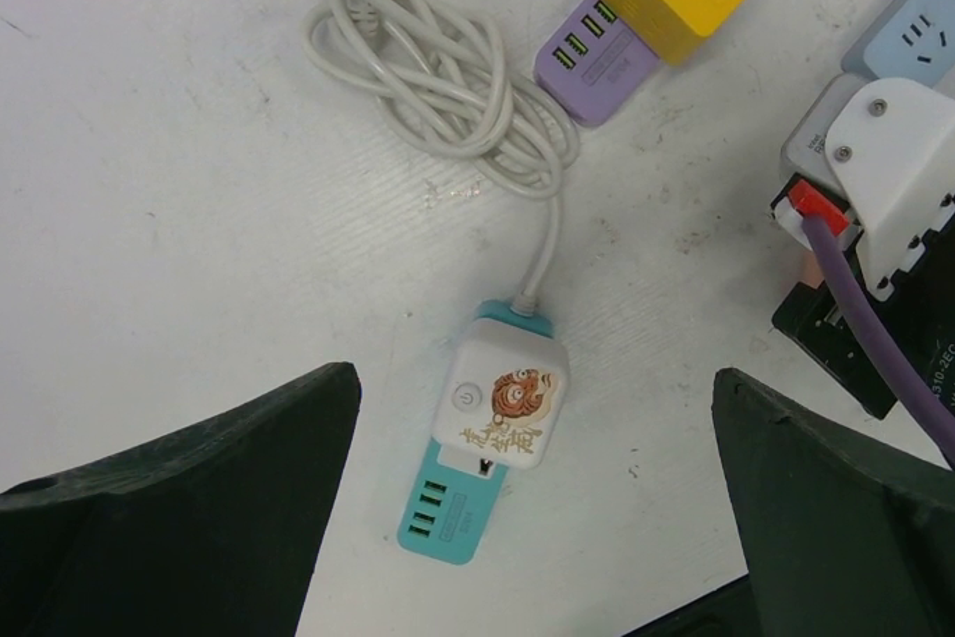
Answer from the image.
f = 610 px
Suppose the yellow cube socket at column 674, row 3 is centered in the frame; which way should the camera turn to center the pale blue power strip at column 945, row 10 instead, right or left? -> right
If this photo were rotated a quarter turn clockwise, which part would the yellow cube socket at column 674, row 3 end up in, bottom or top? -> bottom
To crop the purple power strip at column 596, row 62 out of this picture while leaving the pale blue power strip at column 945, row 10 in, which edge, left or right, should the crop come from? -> left
